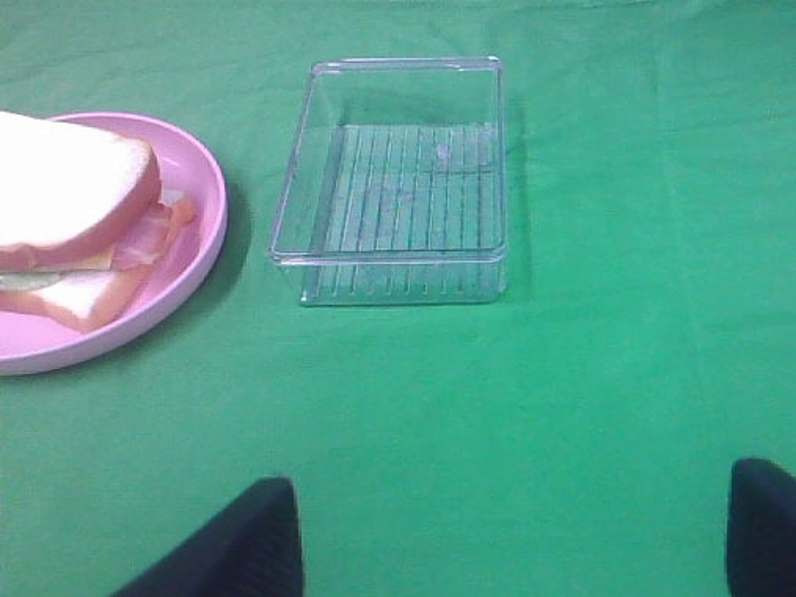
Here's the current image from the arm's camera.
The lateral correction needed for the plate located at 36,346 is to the left.
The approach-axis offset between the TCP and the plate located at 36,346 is 30.5 centimeters.
